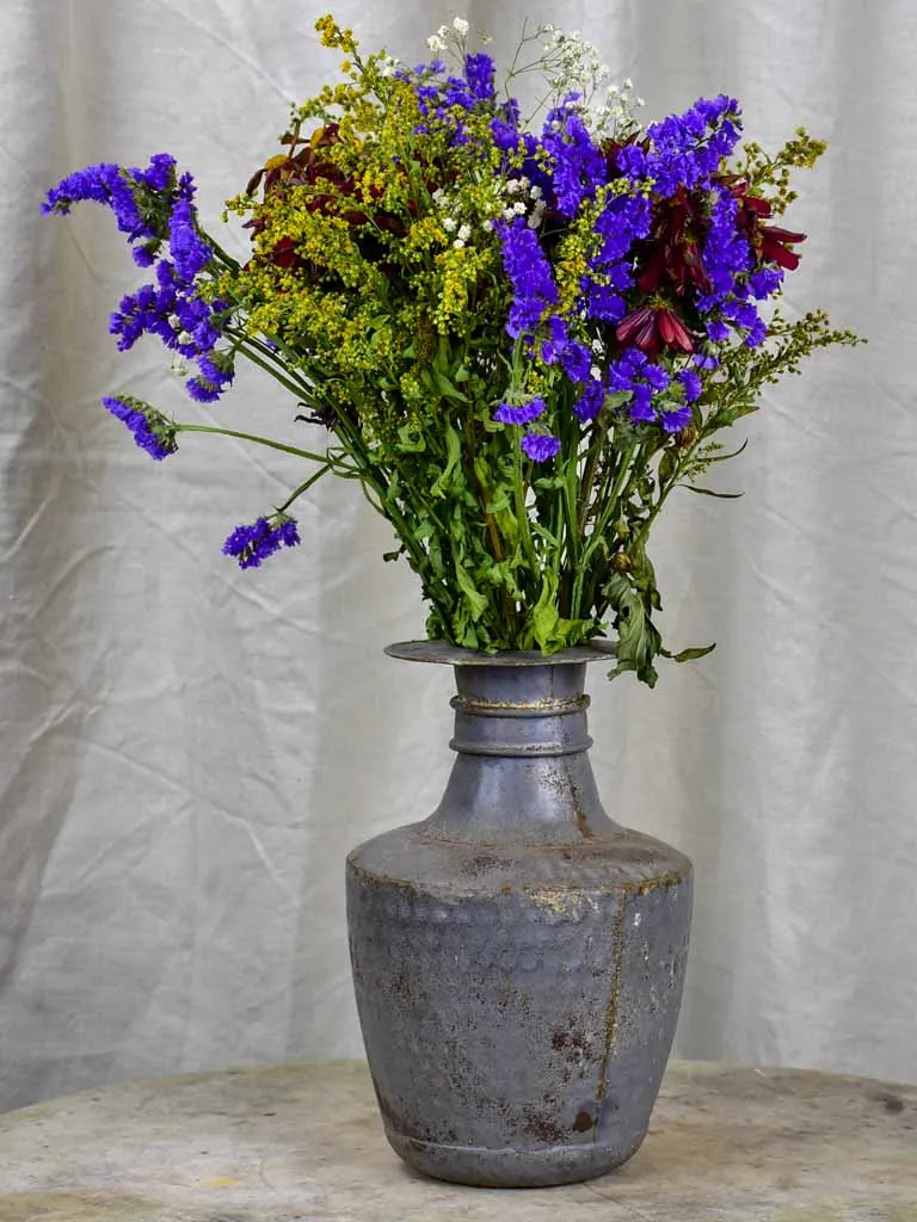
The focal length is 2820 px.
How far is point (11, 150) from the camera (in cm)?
186.8
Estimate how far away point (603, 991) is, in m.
1.43
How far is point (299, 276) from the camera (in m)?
1.44
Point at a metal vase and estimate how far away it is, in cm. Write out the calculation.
Location: (516, 944)
Edge pixels: (516, 654), (516, 1185)
Size in the image = 1185 - 654 = 531 px
Physical size: about 27.2 cm
Depth = focal length * physical size / size in the image = 2820 * 27.2 / 531 = 144.5 cm
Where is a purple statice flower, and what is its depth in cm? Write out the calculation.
Location: (174, 275)
Edge pixels: (116, 165), (216, 397)
Size in the image = sqrt((216 - 116)^2 + (397 - 165)^2) = 253 px
Physical size: about 13.1 cm
Depth = focal length * physical size / size in the image = 2820 * 13.1 / 253 = 146.0 cm
